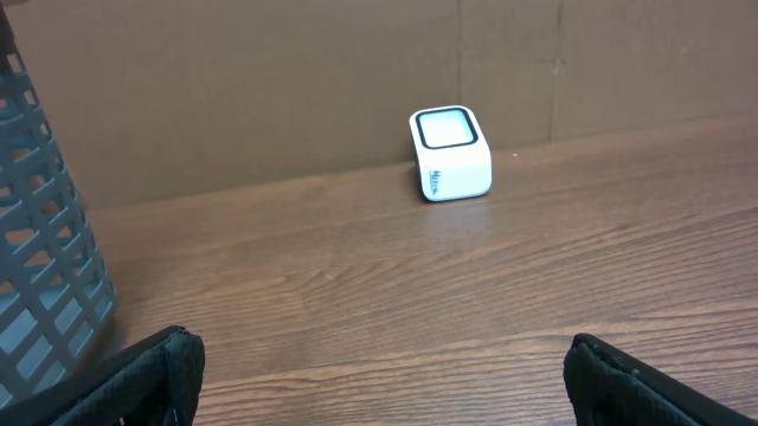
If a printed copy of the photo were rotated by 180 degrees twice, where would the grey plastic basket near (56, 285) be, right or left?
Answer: left
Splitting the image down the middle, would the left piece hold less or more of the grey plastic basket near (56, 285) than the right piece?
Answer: more
